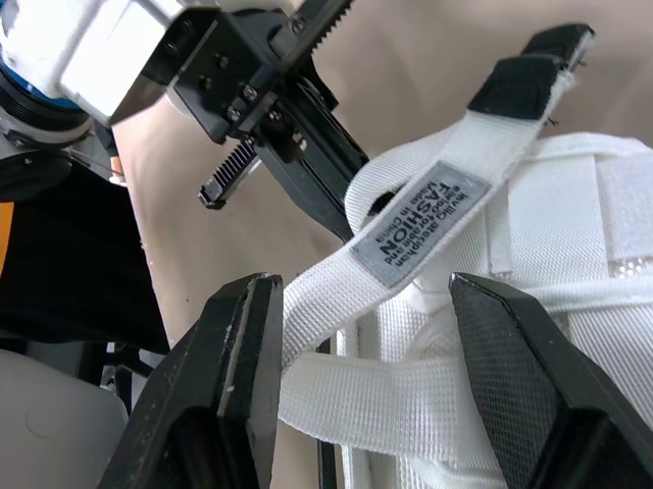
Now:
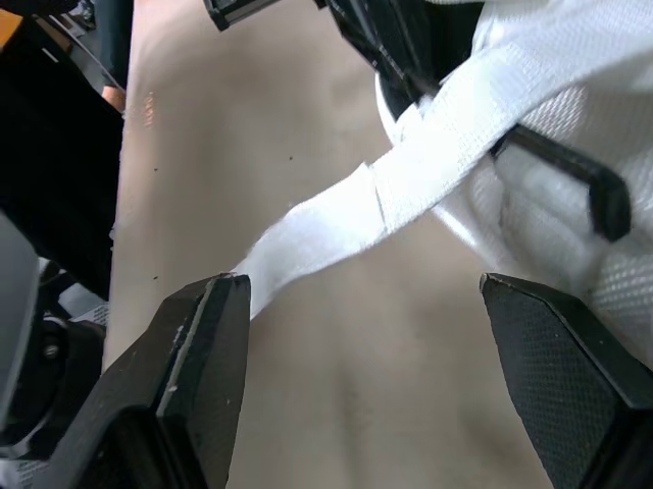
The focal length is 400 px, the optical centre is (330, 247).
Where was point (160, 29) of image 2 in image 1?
[141, 146]
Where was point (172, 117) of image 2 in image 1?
[183, 244]
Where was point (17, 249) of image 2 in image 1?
[104, 394]
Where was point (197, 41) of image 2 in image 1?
[175, 156]
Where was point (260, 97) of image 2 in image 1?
[250, 214]
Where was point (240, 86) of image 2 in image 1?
[229, 203]
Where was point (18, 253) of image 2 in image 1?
[106, 397]
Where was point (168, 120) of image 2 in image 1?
[181, 247]
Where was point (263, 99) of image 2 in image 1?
[253, 216]
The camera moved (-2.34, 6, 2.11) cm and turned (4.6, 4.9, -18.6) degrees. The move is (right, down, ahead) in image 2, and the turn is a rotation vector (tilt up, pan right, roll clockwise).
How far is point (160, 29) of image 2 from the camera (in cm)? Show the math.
Same point in image 1: (141, 146)
Lens distortion: small
Corrected for the turn = (141, 146) rotated by (-4.6, -4.9, 18.6) degrees = (141, 115)
Disparity in y = 115 - 29 = 86 px
Pixels from centre = 115 - 247 = -132 px
Depth = (focal length × move down - pixels from centre × move ahead) / disparity = (400 × 6 - (-132) × 2.11) / 86 = (2400 - (-278.52)) / 86 = 2678.52 / 86 = 31.1 cm
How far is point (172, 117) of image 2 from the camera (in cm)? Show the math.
Same point in image 1: (183, 244)
Lens distortion: small
Corrected for the turn = (183, 244) rotated by (-4.6, -4.9, 18.6) degrees = (148, 222)
Disparity in y = 222 - 117 = 105 px
Pixels from centre = 222 - 247 = -25 px
Depth = (focal length × move down - pixels from centre × move ahead) / disparity = (400 × 6 - (-25) × 2.11) / 105 = (2400 - (-52.75)) / 105 = 2452.75 / 105 = 23.4 cm
